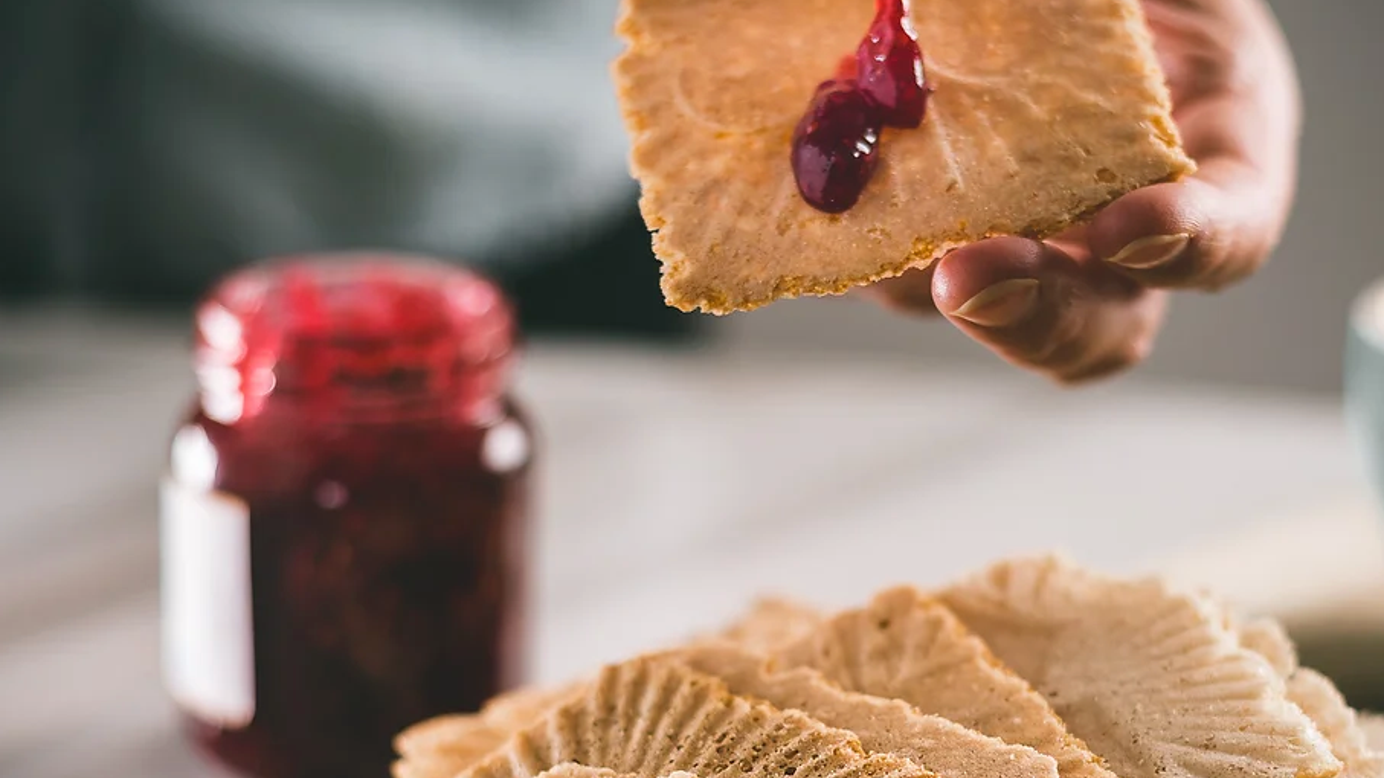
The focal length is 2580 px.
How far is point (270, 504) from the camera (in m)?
0.464
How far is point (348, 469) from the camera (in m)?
0.463
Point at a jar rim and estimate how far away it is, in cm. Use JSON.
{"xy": [350, 334], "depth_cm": 46.7}
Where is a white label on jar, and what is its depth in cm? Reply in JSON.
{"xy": [206, 604], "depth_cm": 47.7}
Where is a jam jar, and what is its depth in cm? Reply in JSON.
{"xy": [345, 516], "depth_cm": 46.3}
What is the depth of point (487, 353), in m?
0.477
